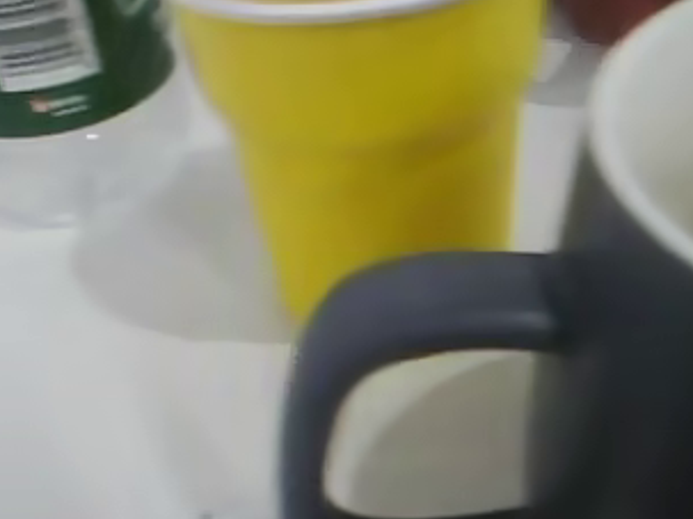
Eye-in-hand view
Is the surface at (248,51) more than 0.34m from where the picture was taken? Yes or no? No.
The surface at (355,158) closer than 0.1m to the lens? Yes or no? No.
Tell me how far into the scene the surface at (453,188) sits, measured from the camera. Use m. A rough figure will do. 0.19
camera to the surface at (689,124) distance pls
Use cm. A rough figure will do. 13
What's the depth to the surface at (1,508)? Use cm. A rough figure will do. 19
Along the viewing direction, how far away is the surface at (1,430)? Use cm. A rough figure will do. 21
